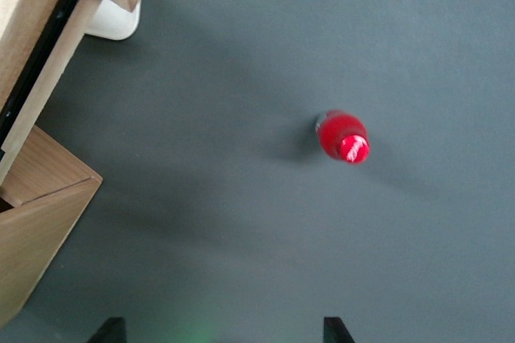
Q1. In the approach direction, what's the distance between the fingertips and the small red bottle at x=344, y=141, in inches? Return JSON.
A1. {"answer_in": 6.7}

